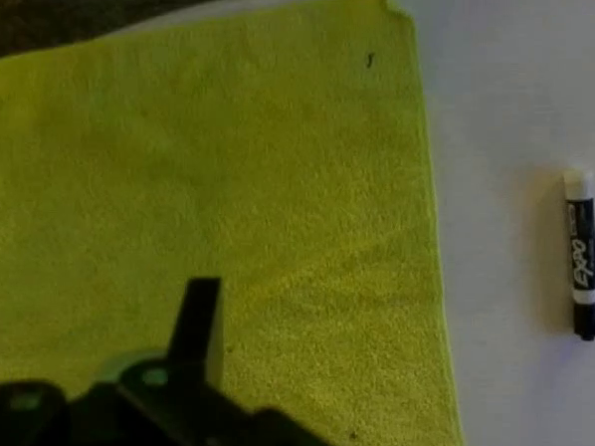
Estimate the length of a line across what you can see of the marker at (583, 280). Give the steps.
Actual span ~ 12.1 cm
Edges: (576, 169), (588, 341)
Apparent span = sqrt((588 - 576)**2 + (341 - 169)**2) = 172 px
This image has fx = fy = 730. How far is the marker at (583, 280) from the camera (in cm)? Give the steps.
Distance = focal length * actual span / apparent span = 730 * 12.1 / 172 = 51.4 cm
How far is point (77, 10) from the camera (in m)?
1.18
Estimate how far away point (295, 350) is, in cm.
51.2
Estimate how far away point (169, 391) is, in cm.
11.1
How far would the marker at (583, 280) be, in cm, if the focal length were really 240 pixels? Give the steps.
Distance = focal length * actual span / apparent span = 240 * 12.1 / 172 = 16.9 cm
